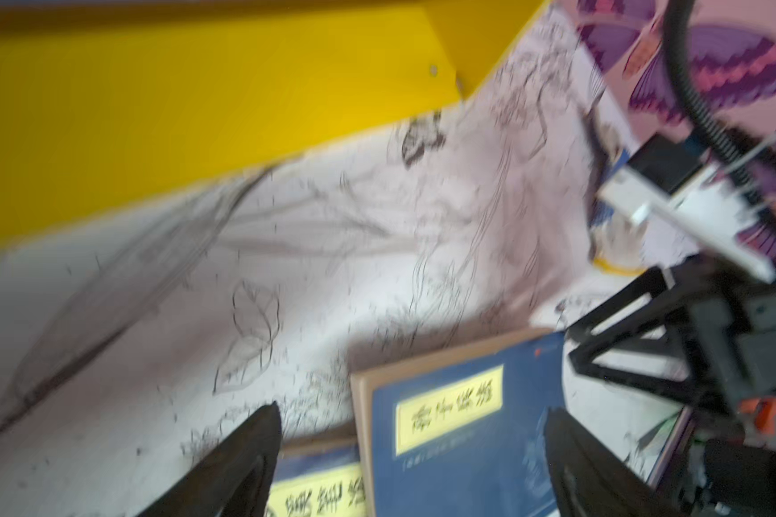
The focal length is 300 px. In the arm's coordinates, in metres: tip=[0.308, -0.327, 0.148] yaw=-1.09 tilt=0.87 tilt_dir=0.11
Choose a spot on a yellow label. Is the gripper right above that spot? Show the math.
Yellow label: at (435, 412)
Going straight down, the gripper lands at: (332, 392)
Gap right in the image ≈ 0.062 m
Gap up in the image ≈ -0.012 m
Image right, in the arm's axes = (cos(yaw), sin(yaw)) = (cos(-1.09), sin(-1.09)) = (0.462, -0.887)
Image up, in the arm's axes = (-sin(yaw), cos(yaw)) = (0.887, 0.462)
Move = gap right × image right + gap up × image up = 0.062 × (0.462, -0.887) + (-0.012) × (0.887, 0.462) = (0.018, -0.061) m
Target = tip + move = (0.308, -0.327) + (0.018, -0.061) = (0.326, -0.388) m
Length of the move = √(0.018² + (-0.061)²) = 0.064 m
Lined up (within 0.02 m)? 0.064 ≥ 0.02, so no
